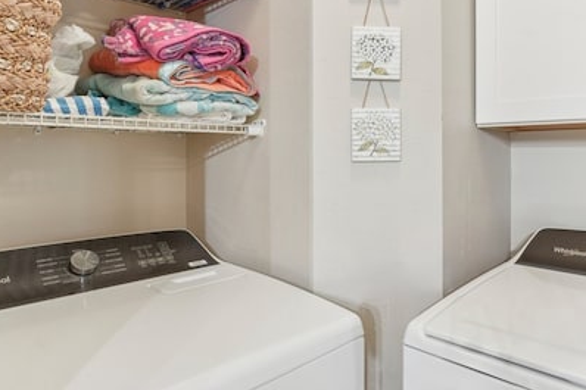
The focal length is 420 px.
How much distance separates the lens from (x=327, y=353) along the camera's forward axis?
0.87 metres

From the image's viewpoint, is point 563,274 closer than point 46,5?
No

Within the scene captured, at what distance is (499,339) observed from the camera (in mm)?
803

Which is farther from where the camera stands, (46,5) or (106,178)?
(106,178)

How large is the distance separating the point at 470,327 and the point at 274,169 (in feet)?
2.28

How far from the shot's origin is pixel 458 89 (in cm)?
124

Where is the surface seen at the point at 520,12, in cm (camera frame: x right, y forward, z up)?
(69, 116, 55)

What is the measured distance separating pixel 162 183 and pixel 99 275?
1.66 ft

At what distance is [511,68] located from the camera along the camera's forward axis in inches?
47.3

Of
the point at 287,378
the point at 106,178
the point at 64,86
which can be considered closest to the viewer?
the point at 287,378

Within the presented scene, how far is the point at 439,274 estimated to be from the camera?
121 cm

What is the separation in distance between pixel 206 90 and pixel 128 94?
7.9 inches

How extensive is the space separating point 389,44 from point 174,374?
37.2 inches

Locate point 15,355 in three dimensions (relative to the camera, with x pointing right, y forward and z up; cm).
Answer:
(-46, 79, -27)

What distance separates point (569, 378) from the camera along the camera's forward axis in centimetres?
68

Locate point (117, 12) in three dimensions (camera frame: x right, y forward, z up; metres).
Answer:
(-0.57, 1.42, 0.61)

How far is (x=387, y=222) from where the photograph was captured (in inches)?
47.4

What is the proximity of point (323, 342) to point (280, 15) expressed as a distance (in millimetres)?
923

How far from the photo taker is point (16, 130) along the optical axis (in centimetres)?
126

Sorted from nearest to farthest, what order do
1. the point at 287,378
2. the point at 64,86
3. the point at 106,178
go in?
the point at 287,378 → the point at 64,86 → the point at 106,178

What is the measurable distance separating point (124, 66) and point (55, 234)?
1.83 ft

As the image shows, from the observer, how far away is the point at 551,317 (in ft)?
2.89
